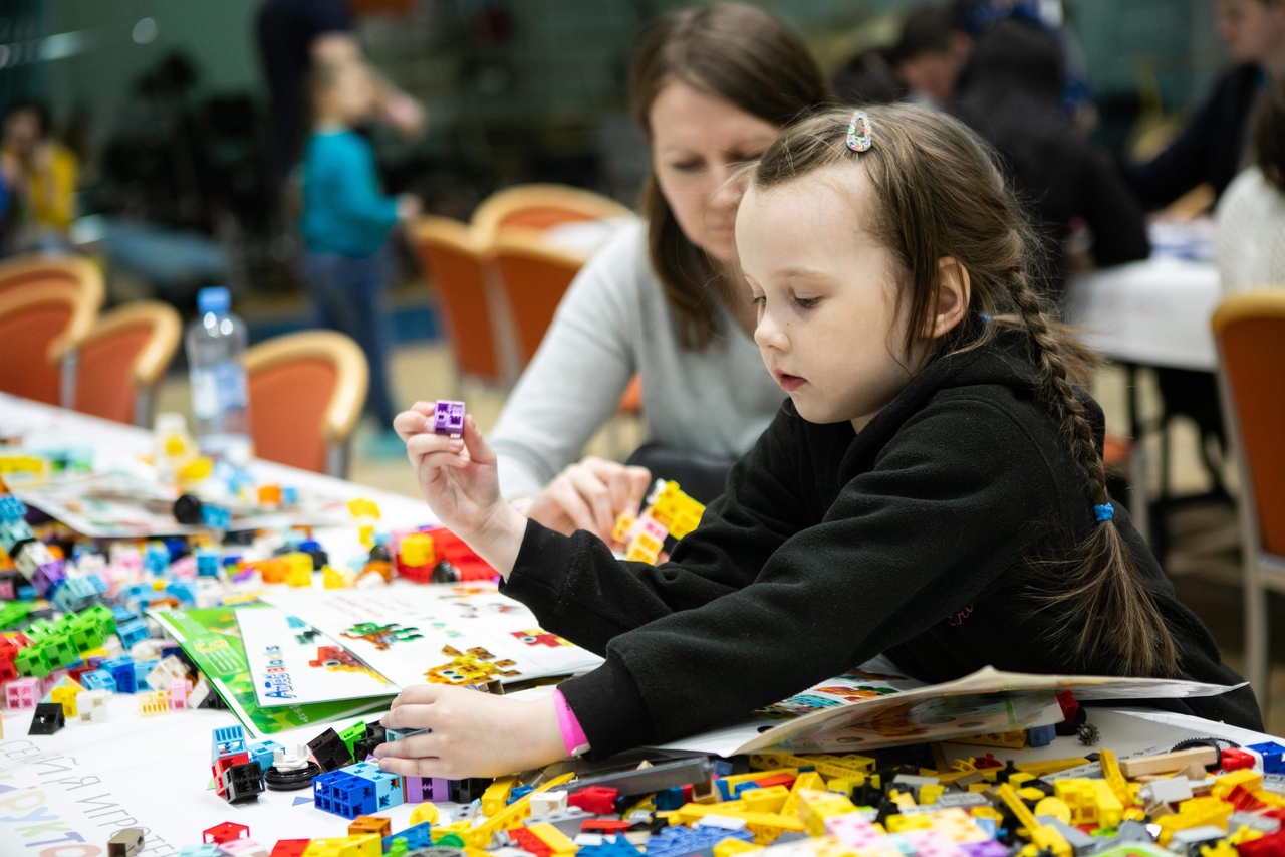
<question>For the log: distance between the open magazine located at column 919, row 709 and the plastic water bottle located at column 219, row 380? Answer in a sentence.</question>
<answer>They're about 1.15m apart.</answer>
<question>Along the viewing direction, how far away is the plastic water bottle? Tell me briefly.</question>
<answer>2.17m.</answer>
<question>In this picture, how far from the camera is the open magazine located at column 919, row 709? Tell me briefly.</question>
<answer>Roughly 1.25m.</answer>
